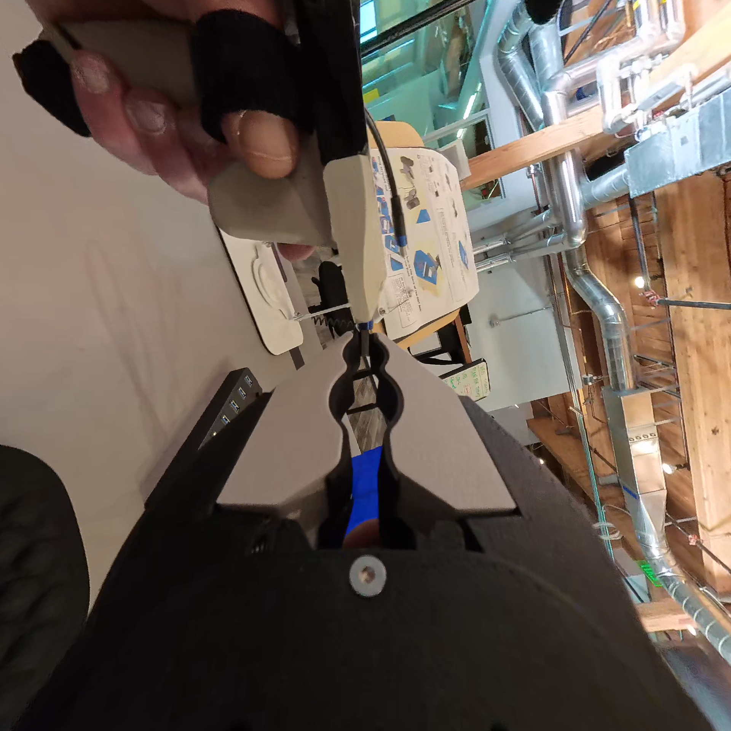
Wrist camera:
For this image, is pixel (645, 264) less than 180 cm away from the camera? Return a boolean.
False
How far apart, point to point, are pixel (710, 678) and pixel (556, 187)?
4847 mm
